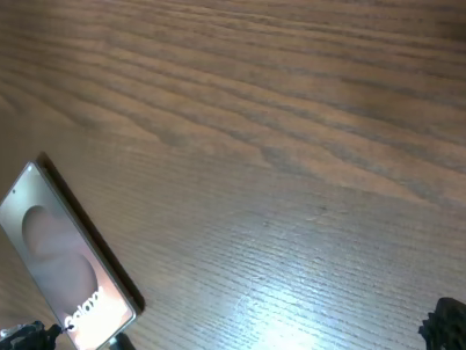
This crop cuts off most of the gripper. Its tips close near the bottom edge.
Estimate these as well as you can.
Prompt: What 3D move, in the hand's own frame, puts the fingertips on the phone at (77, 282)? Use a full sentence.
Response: The gripper should go 4.9 inches left, 4.5 inches down and 7.2 inches forward.

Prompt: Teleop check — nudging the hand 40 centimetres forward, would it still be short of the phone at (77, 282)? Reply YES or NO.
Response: NO

